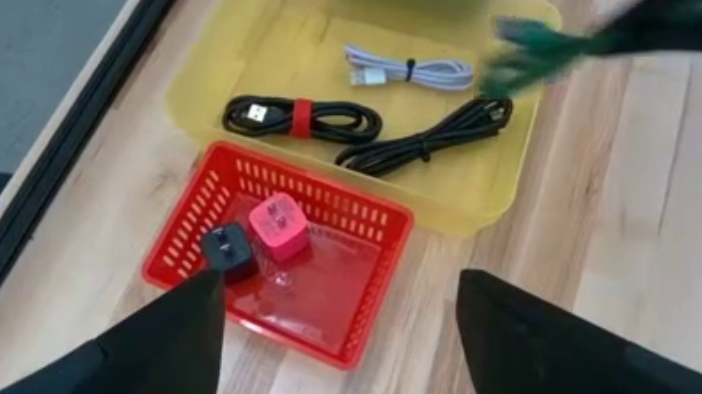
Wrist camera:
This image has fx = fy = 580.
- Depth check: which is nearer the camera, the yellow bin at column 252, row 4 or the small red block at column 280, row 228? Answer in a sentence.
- Depth-wise, of the yellow bin at column 252, row 4 and the small red block at column 280, row 228, the nearer is the small red block.
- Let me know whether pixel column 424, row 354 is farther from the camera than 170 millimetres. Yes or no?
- Yes
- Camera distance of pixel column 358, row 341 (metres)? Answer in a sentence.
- Along the camera's viewing axis, pixel column 358, row 341 is 0.367 metres out.
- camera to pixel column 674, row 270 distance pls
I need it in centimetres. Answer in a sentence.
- In this image, the depth of pixel column 674, row 270 is roughly 43.6 centimetres.
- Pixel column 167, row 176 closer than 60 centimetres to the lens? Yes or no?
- Yes
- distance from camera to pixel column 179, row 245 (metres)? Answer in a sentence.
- The distance between the lens and pixel column 179, row 245 is 0.396 metres.
